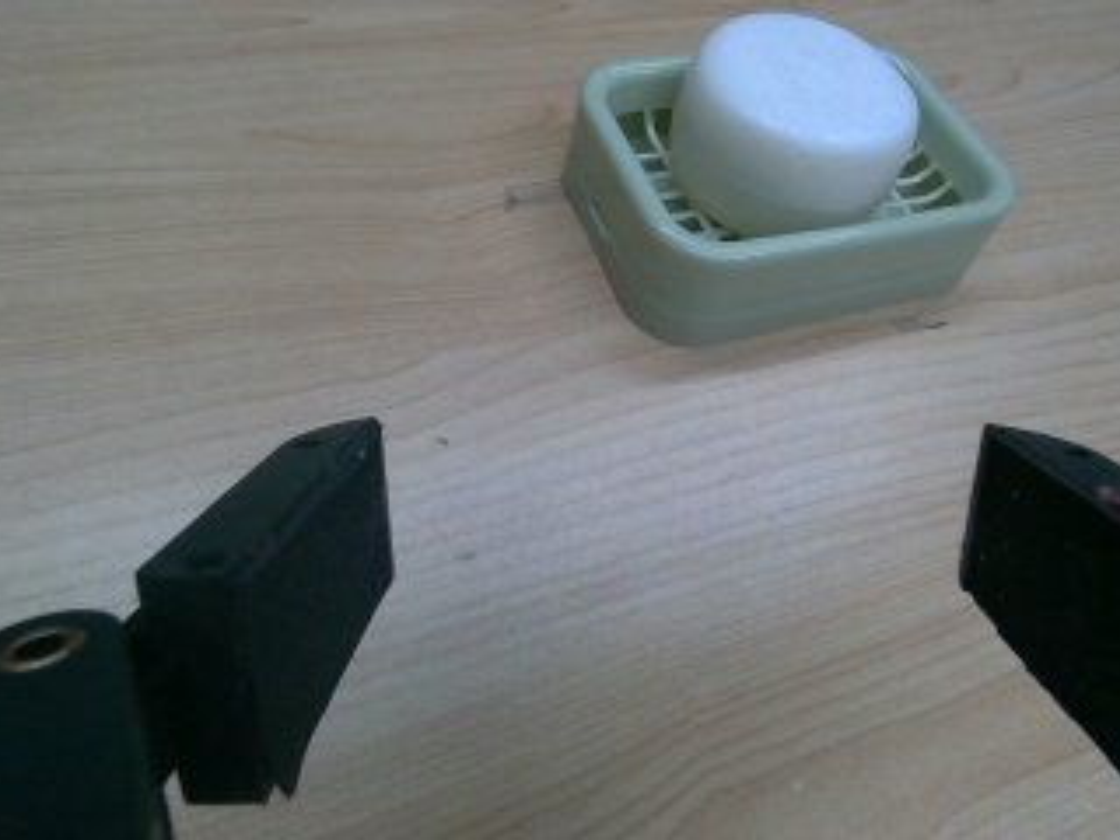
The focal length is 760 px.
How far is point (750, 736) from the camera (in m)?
0.161
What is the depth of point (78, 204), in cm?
20.5
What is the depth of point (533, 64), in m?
0.271
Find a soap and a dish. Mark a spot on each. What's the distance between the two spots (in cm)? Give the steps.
Soap: at (796, 117), depth ≈ 19.4 cm
Dish: at (789, 281), depth ≈ 20.4 cm
Difference across the image ≈ 4.1 cm
Depth difference = 20.4 - 19.4 = 1.0 cm
Straight-line distance = √(difference across the image² + depth difference²) = √(4.1² + 1.0²) = 4.2 cm
